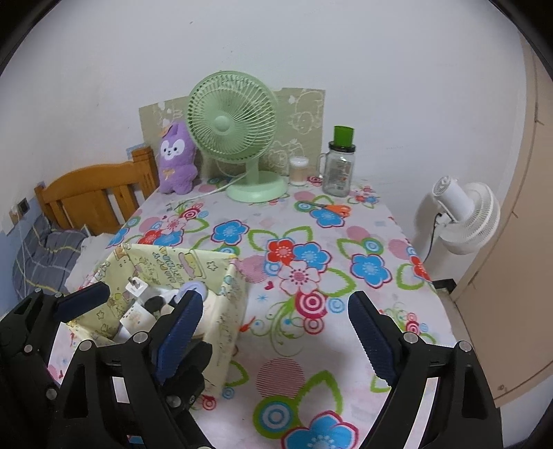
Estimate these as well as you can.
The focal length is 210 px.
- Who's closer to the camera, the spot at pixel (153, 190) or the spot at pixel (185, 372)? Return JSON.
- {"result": "spot at pixel (185, 372)"}
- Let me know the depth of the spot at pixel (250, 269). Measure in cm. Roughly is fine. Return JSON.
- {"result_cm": 36}
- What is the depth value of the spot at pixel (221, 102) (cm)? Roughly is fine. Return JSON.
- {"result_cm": 35}
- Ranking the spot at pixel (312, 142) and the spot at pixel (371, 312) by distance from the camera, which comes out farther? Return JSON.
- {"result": "spot at pixel (312, 142)"}
